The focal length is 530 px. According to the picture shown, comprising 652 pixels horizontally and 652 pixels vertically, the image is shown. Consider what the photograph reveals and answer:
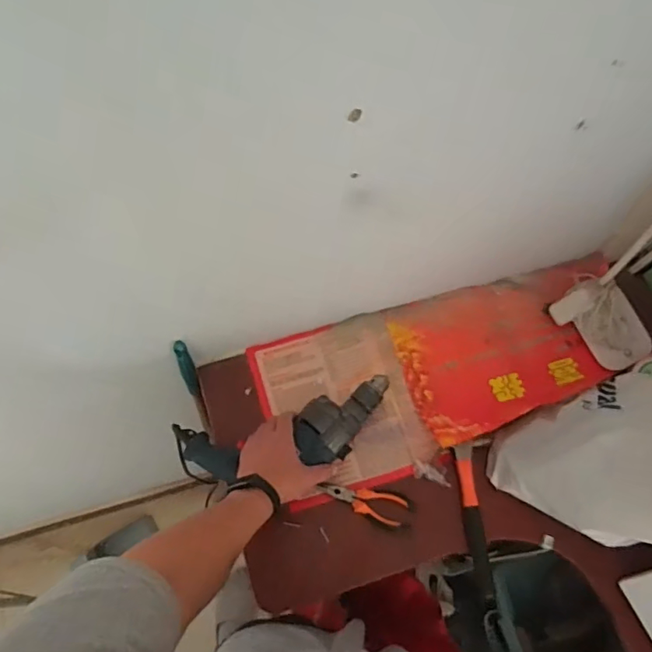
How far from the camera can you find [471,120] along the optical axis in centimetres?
79.6

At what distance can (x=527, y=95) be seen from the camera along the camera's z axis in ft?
2.521

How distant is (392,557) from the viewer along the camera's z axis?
2.435 feet

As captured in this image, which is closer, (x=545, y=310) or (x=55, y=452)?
(x=545, y=310)

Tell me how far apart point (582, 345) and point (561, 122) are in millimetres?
355

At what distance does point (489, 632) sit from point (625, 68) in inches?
44.78

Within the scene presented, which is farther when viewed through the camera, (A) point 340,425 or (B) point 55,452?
(B) point 55,452

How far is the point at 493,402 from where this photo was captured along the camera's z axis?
2.754 ft

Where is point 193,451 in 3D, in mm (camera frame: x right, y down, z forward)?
(-198, 195, 785)

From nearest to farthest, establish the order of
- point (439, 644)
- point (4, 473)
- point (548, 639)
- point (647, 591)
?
point (647, 591), point (439, 644), point (548, 639), point (4, 473)

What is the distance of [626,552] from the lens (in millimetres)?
699

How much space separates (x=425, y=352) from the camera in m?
0.886

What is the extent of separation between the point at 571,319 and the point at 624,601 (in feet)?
1.440

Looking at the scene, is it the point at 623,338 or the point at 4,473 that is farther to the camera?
the point at 4,473

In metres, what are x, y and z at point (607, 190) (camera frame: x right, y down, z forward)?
(0.424, -0.196, 0.806)

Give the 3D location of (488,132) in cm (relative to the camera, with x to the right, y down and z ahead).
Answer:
(23.9, -27.3, 80.3)

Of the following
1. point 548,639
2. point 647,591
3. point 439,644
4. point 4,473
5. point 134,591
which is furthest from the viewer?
point 4,473

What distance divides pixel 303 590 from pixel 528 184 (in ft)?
2.282

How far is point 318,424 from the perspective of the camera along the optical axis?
75.1 centimetres

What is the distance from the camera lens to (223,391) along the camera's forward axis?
85.2cm

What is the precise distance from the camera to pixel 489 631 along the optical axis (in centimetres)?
114.5

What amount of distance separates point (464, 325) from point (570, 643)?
690mm

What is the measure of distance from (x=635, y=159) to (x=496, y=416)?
16.36 inches
